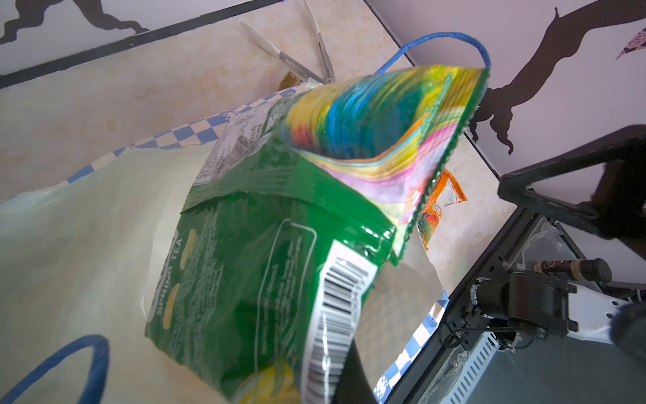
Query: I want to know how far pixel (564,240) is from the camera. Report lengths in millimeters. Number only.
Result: 553
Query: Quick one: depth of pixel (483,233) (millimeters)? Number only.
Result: 506
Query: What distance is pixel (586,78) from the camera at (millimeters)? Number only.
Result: 413
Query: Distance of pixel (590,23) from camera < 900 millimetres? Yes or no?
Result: yes
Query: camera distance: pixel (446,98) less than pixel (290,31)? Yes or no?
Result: yes
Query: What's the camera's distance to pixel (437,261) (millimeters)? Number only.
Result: 459
